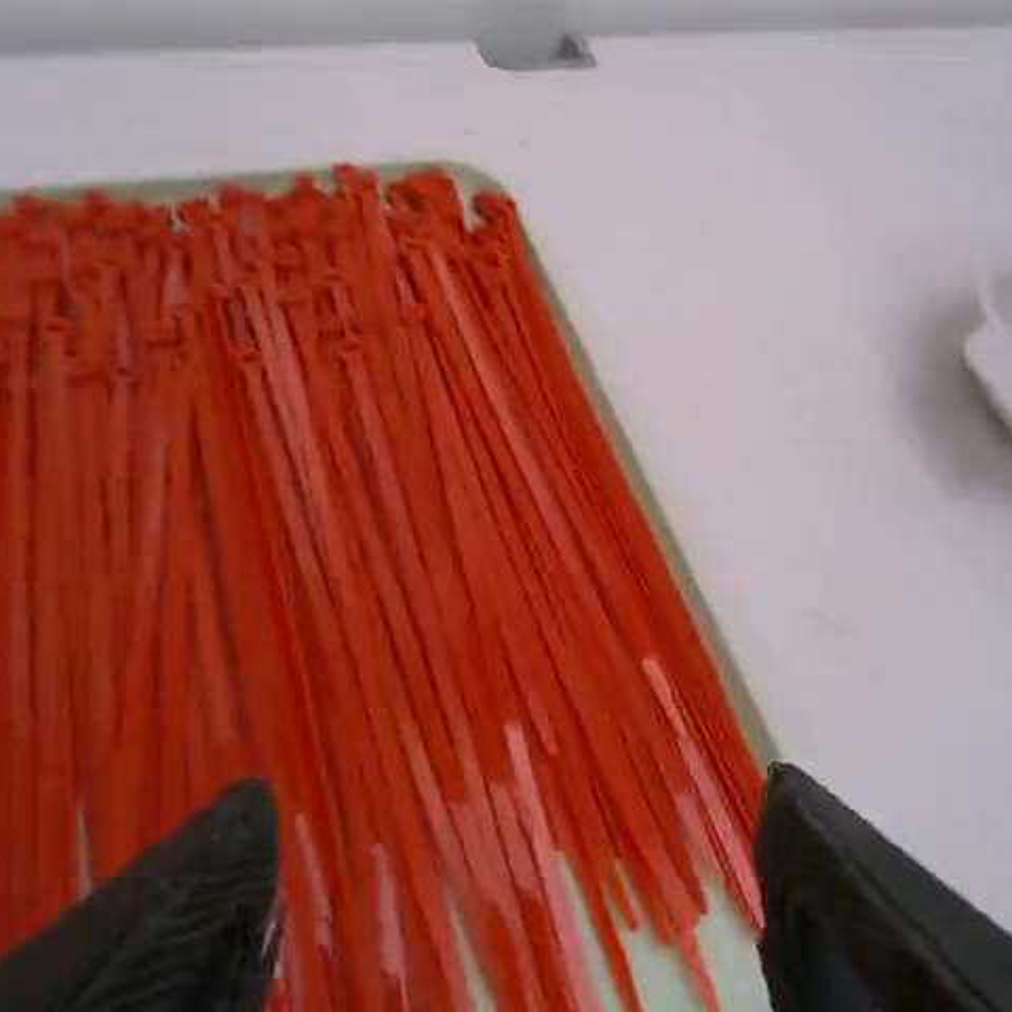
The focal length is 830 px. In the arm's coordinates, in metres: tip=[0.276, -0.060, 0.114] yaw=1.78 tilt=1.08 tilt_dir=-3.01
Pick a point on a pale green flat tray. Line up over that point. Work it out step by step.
Pale green flat tray: at (736, 686)
Spot straight below the gripper: (443, 971)
Offset right in the image ≈ 0.091 m
Offset up in the image ≈ 0.082 m
Image right, in the arm's axes = (cos(yaw), sin(yaw)) = (cos(1.78), sin(1.78)) = (-0.208, 0.978)
Image up, in the arm's axes = (-sin(yaw), cos(yaw)) = (-0.978, -0.208)
Move = offset right × image right + offset up × image up = 0.091 × (-0.208, 0.978) + 0.082 × (-0.978, -0.208) = (-0.099, 0.072) m
Target = tip + move = (0.276, -0.060) + (-0.099, 0.072) = (0.177, 0.012) m
Length of the move = √((-0.099)² + 0.072²) = 0.122 m
Already lined up (within 0.02 m)? 0.122 ≥ 0.02, so no
